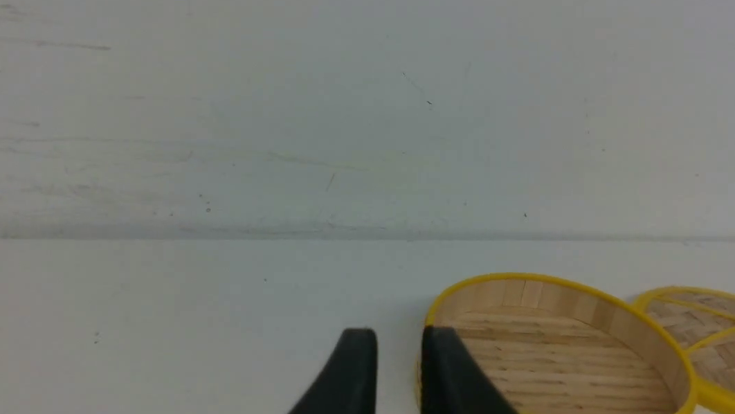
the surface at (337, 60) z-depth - 67.7 cm.
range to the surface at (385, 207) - 77.4 cm.
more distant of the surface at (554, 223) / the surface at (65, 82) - The surface at (554, 223).
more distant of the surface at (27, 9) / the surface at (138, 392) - The surface at (27, 9).
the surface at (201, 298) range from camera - 63.6 cm.
